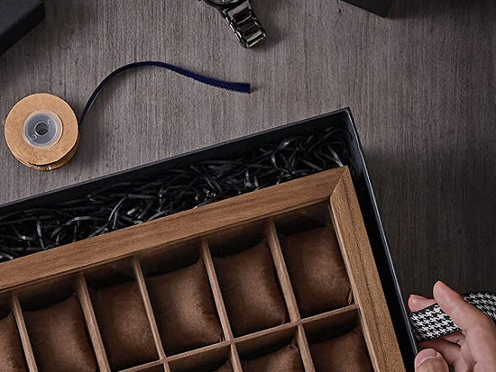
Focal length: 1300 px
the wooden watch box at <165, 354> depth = 96cm
